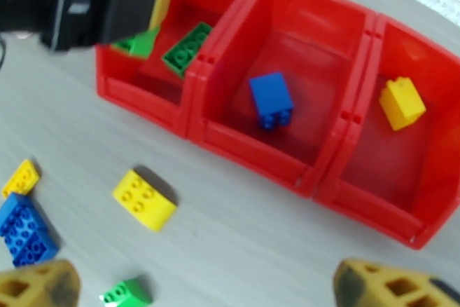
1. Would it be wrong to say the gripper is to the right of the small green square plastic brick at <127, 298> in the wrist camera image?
no
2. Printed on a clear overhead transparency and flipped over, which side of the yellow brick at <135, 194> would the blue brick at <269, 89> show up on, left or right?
left
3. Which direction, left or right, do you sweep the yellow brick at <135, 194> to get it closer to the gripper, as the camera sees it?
right
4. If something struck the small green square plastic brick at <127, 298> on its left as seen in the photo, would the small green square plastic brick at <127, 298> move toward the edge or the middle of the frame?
the middle
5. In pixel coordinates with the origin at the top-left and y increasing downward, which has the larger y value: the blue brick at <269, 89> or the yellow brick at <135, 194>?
the yellow brick
